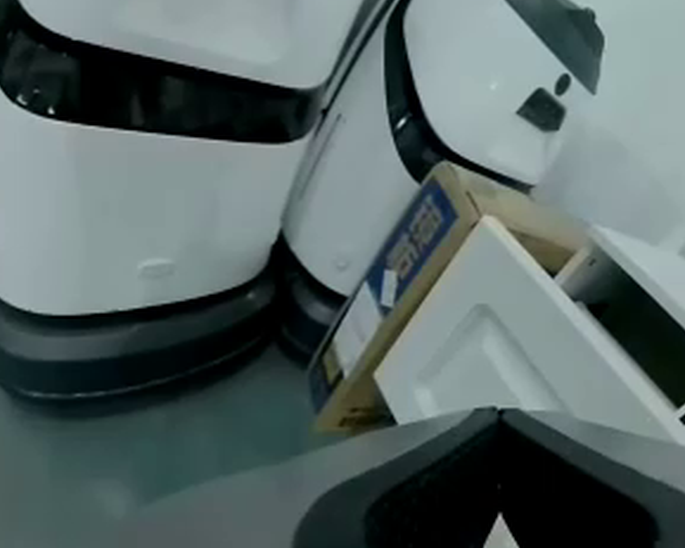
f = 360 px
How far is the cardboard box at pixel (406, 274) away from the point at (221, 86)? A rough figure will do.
It's about 38 centimeters.

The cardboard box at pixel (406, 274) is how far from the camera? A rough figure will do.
Estimated at 57 centimeters.

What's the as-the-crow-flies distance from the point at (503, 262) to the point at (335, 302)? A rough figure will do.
approx 66 centimeters

